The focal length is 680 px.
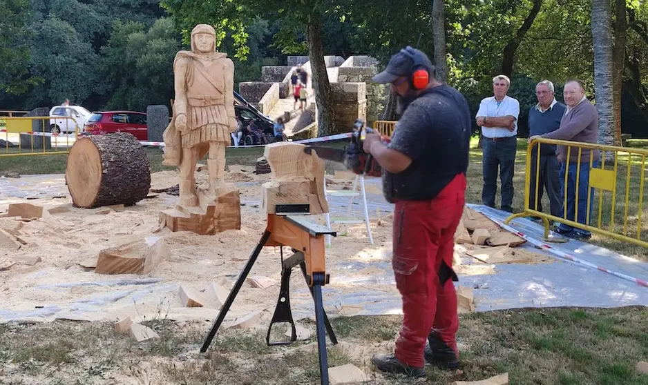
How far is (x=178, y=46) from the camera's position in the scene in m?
34.9

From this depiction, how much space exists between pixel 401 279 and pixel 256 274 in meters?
2.51

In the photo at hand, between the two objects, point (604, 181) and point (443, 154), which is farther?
point (604, 181)

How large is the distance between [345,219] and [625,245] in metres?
2.93

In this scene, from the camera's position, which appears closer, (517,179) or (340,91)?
(517,179)

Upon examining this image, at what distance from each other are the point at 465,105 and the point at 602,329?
1973 mm

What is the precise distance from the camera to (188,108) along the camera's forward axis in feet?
24.5

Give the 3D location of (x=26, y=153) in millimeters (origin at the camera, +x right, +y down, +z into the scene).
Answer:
(-6825, -896, 15688)

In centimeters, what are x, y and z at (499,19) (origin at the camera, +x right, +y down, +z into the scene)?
(475, -467, 1845)

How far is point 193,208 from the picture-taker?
299 inches

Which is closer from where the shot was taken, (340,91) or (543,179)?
(543,179)

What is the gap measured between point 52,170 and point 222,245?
8.13 meters

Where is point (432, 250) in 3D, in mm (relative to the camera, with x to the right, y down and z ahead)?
(579, 311, 3639)

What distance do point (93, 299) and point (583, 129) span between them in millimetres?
5313

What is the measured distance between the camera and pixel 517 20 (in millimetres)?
21156

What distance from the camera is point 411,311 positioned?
3.67 metres

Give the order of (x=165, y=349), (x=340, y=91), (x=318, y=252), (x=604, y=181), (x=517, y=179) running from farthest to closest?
(x=340, y=91) > (x=517, y=179) > (x=604, y=181) > (x=165, y=349) > (x=318, y=252)

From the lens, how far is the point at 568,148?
732 cm

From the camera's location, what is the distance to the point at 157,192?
10711mm

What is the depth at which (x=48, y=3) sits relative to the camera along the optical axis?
37188 mm

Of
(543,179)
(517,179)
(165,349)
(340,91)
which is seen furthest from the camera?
(340,91)

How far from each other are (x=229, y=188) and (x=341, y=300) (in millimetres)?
2861

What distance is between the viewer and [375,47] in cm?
1877
